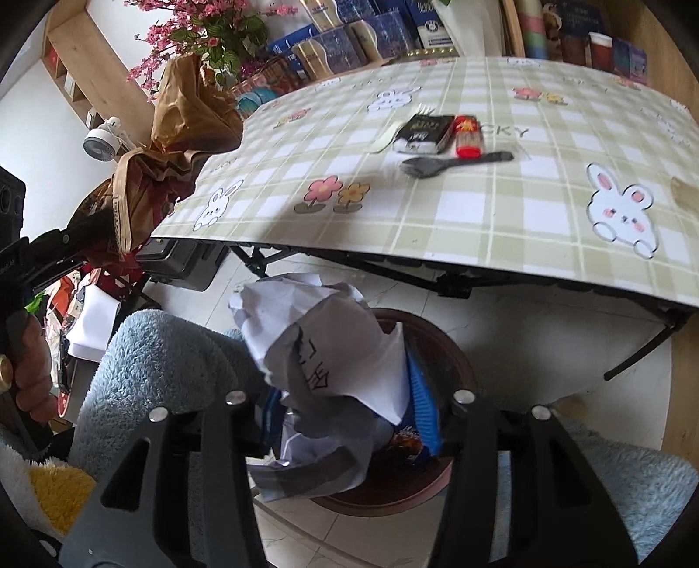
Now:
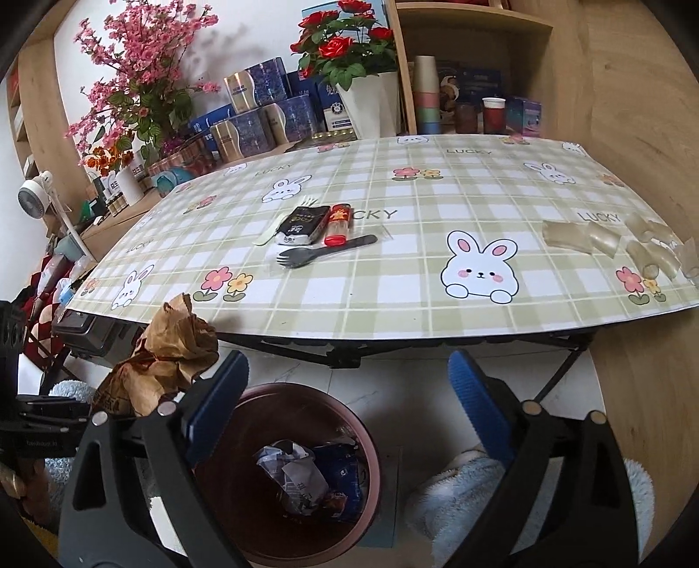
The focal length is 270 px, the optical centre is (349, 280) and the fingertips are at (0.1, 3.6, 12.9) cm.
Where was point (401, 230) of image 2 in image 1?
[537, 152]
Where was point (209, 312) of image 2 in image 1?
[316, 225]
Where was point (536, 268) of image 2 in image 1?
[670, 227]
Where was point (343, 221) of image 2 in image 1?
[474, 133]
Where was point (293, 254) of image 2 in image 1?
[419, 162]
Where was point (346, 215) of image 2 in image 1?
[474, 126]
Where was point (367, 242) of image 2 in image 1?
[503, 159]
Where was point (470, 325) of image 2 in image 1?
[619, 274]
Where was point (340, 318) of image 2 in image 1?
[484, 242]
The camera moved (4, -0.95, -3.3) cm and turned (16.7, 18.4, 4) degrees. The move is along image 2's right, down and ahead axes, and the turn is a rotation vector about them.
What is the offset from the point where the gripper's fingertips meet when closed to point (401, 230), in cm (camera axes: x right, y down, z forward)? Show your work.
Match in image 1: (537, 152)
Lens distortion: too large to triangulate
Depth ≈ 28.4 cm
Right of the camera ≈ 5.6 cm
Down from the camera ≈ -5.4 cm
From the fingertips = (right, down, depth) − fingertips = (5.6, -5.4, 28.4) − (0.1, 3.6, 12.9) = (5.5, -9.0, 15.5) cm
Between the fingers? no
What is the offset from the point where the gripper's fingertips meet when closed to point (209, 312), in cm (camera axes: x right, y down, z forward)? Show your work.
Match in image 1: (316, 225)
Lens distortion: too large to triangulate
Depth ≈ 24.7 cm
Right of the camera ≈ -14.3 cm
Down from the camera ≈ 3.2 cm
From the fingertips = (right, down, depth) − fingertips = (-14.3, 3.2, 24.7) − (0.1, 3.6, 12.9) = (-14.4, -0.4, 11.8) cm
Between the fingers? no
